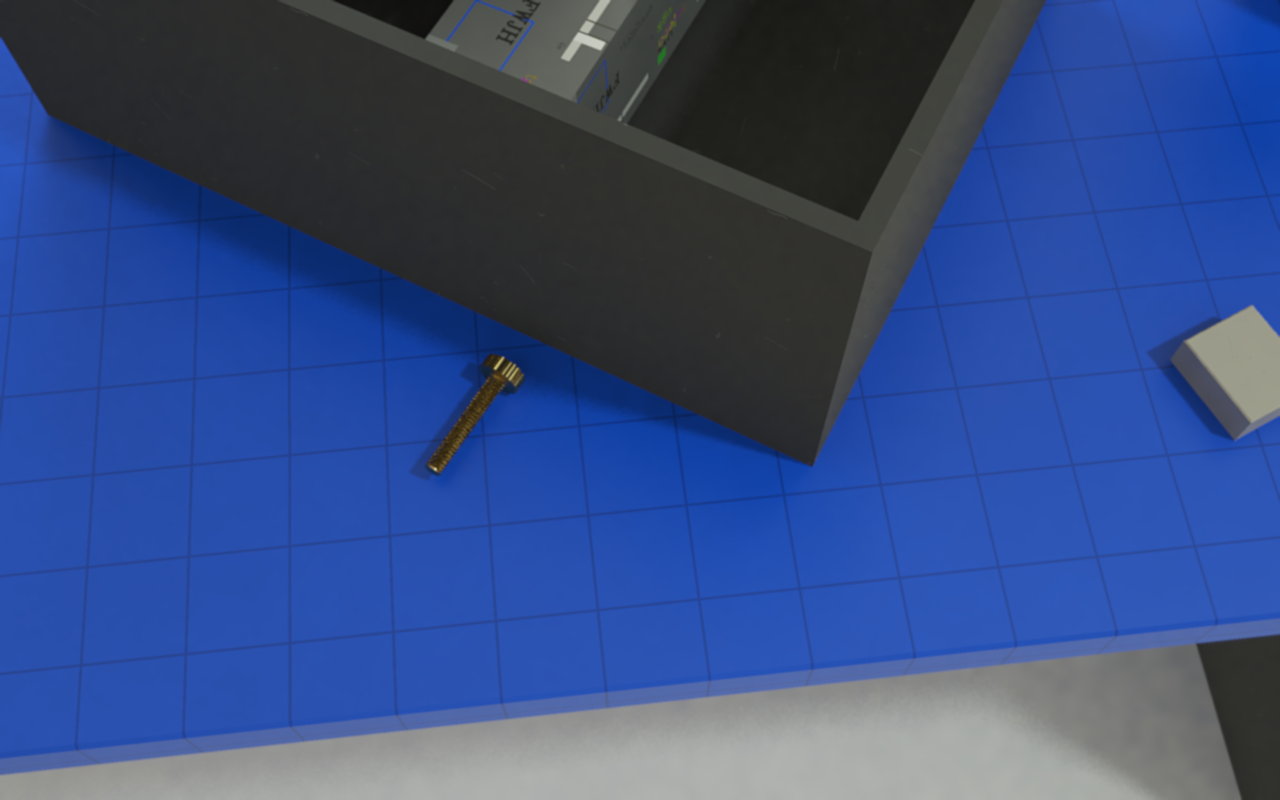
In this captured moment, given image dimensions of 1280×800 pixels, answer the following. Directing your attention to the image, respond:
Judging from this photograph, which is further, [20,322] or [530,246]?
[20,322]

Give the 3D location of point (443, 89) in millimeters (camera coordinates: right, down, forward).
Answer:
(-67, -106, 481)

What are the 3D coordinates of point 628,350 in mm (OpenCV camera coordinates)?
(-5, -21, 584)

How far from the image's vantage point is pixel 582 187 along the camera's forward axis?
49.2cm

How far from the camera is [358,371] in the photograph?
613 mm

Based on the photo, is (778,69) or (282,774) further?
(282,774)

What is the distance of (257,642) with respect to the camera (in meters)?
0.560

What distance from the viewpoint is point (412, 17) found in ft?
2.282

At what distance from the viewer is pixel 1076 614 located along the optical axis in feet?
1.853

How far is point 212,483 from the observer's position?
59.0 cm

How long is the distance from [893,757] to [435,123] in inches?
42.46

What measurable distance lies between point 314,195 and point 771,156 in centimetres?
21.0

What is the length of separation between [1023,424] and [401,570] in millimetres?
269

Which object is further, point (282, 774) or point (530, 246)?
point (282, 774)

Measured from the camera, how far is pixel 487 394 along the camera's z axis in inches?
23.38

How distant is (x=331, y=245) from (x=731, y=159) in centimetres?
18.9

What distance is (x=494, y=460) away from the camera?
59.4 centimetres
